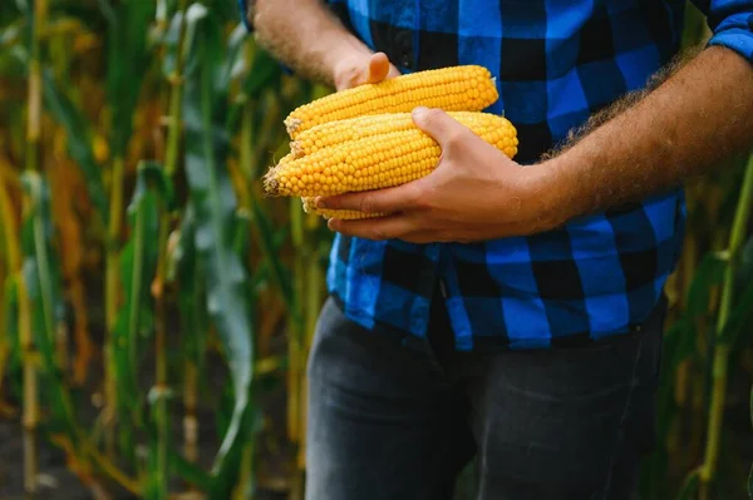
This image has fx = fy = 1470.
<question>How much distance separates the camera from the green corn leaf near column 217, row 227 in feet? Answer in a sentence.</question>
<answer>The green corn leaf near column 217, row 227 is at a depth of 6.1 feet.</answer>
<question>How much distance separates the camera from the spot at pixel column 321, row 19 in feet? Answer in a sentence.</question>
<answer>The spot at pixel column 321, row 19 is at a depth of 4.8 feet.</answer>
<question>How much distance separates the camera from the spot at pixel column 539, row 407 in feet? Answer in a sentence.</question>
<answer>The spot at pixel column 539, row 407 is at a depth of 4.4 feet.</answer>
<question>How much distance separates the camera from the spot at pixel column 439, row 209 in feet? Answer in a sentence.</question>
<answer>The spot at pixel column 439, row 209 is at a depth of 3.9 feet.</answer>
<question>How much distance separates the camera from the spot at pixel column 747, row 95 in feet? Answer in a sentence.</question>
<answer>The spot at pixel column 747, row 95 is at a depth of 3.9 feet.</answer>
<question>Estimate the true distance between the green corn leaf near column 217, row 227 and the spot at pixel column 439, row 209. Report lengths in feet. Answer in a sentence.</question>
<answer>Between the green corn leaf near column 217, row 227 and the spot at pixel column 439, row 209, the distance is 2.3 feet.</answer>
